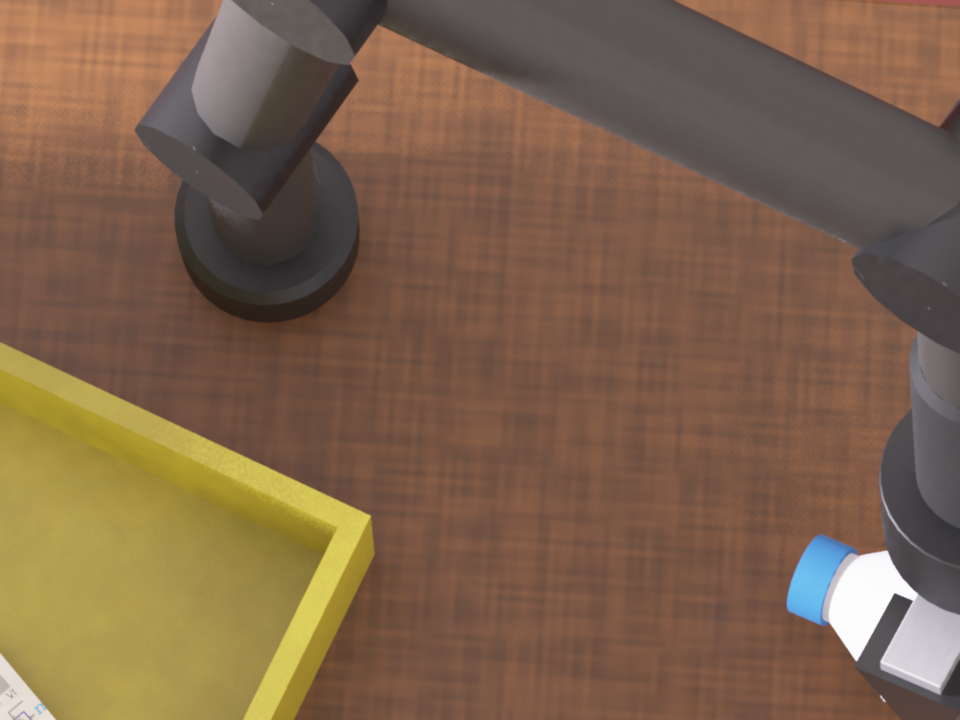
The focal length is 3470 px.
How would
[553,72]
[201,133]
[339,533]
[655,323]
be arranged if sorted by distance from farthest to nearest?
[655,323] > [339,533] > [201,133] > [553,72]

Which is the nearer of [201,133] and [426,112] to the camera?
[201,133]

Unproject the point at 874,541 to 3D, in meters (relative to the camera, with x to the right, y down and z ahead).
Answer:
(0.150, 0.069, 1.318)

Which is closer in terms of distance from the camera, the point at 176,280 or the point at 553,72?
the point at 553,72

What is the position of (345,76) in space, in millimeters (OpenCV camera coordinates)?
(-45, -96, 1174)

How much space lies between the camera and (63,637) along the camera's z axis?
1.303 m

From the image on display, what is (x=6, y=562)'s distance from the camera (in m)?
1.309

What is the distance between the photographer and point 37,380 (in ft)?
4.108

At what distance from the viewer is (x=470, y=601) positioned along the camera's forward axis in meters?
1.311

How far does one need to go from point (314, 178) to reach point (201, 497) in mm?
139

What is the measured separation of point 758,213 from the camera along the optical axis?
4.423 feet

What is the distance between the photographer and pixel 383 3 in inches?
36.75

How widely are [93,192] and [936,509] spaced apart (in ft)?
1.314

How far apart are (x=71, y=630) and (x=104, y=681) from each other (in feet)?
0.076

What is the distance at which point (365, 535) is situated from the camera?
1254mm

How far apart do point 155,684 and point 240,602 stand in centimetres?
4.4

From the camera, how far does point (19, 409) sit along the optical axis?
1319 mm

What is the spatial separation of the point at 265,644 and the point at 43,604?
85mm

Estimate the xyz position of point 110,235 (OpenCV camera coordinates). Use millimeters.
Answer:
(-143, -48, 1343)

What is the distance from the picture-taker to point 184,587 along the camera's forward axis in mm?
1308

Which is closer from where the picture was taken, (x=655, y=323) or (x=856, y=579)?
(x=856, y=579)

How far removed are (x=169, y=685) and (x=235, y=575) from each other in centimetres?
4.8

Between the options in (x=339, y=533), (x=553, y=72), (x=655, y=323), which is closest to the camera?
(x=553, y=72)
